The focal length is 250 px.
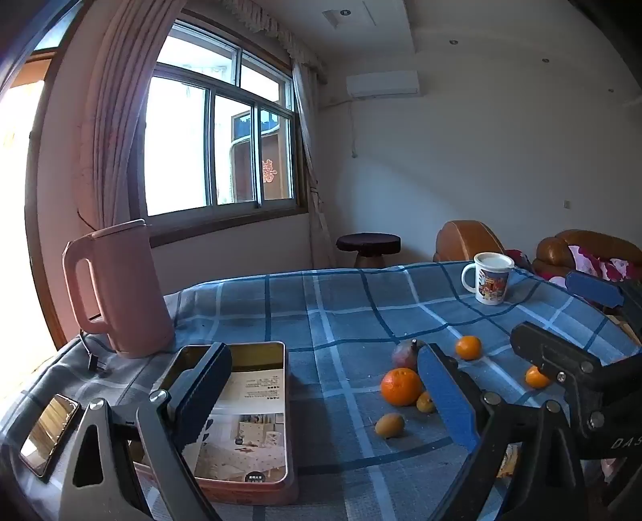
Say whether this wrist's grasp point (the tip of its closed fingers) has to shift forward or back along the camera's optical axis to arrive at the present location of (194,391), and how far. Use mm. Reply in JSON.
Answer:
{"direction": "back", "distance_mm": 52}

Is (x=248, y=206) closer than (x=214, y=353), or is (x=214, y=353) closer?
(x=214, y=353)

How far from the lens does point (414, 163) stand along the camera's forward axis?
227.2 centimetres

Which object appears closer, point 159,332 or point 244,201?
point 159,332

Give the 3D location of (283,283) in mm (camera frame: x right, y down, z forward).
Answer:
(-85, 16, 516)

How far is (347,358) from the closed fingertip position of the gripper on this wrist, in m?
0.225

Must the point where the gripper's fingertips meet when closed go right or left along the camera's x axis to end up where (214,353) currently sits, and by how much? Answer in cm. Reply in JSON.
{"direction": "left", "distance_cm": 5.0}

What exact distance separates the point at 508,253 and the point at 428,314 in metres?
1.787

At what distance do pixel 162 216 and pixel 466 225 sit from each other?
72.24 inches

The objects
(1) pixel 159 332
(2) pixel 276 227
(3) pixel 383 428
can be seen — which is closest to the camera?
(3) pixel 383 428

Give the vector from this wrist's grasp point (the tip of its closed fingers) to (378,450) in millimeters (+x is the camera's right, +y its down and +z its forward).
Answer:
(53, 131, 58)

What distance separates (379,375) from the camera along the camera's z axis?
0.979 feet

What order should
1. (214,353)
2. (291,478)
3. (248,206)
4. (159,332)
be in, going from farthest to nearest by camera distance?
(248,206) > (159,332) > (291,478) > (214,353)

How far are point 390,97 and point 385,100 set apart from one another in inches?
2.46

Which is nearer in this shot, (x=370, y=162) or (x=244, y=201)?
(x=244, y=201)

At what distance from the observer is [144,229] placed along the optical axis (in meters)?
0.344

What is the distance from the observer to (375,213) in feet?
8.580

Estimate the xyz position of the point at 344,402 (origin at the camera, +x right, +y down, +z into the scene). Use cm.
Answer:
(2.5, 14.5, 25.5)

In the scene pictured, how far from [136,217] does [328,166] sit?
221.2 centimetres

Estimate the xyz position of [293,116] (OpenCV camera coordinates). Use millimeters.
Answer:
(-308, -1663, 2154)

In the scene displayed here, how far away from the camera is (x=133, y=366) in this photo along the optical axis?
0.295m

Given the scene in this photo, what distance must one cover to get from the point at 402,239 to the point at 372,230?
0.351m

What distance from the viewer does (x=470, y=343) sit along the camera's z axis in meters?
0.297

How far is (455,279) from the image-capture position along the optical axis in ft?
1.758

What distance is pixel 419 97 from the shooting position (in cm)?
197.8

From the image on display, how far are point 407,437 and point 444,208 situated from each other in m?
2.564

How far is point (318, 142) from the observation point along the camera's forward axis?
98.17 inches
